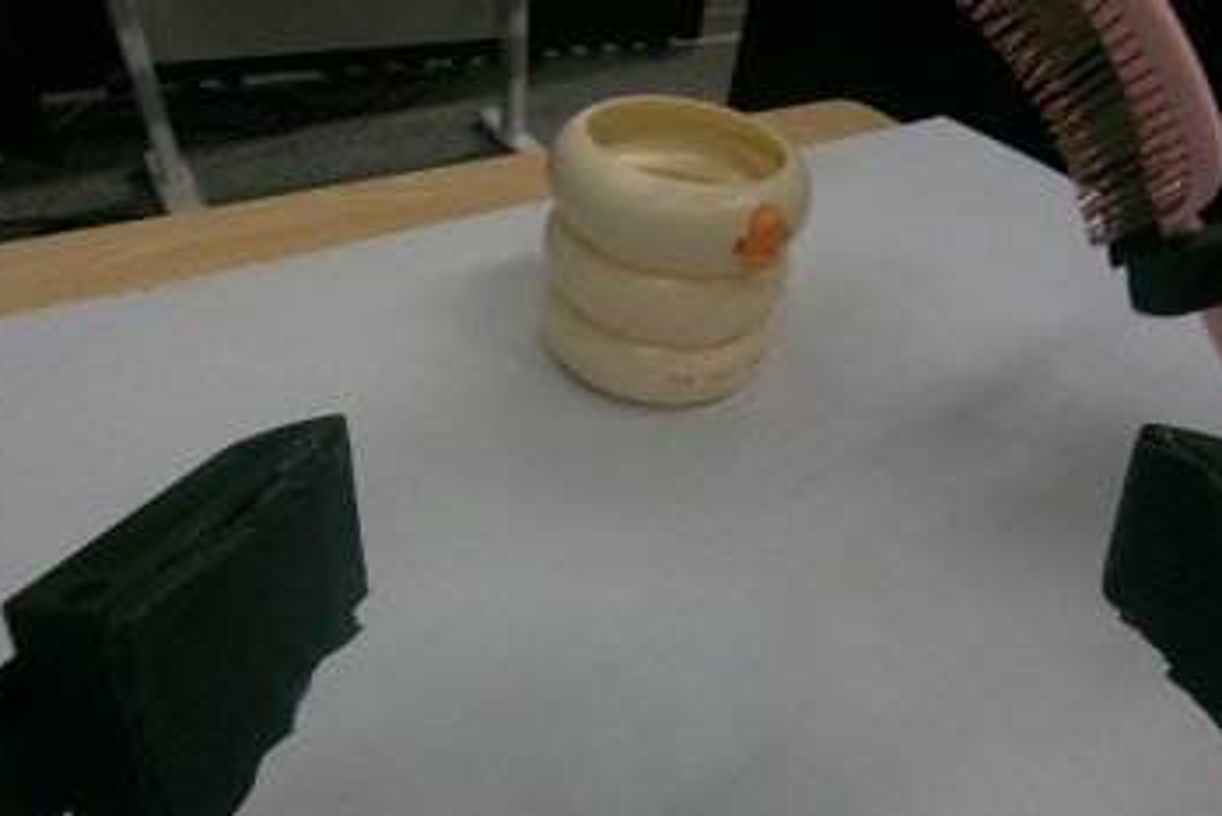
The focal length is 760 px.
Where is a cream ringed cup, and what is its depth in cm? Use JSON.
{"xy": [674, 246], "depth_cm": 26.7}
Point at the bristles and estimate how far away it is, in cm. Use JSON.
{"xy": [1076, 106], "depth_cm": 18.9}
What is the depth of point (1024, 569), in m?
0.288
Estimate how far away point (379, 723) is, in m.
0.212
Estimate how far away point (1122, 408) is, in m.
0.375
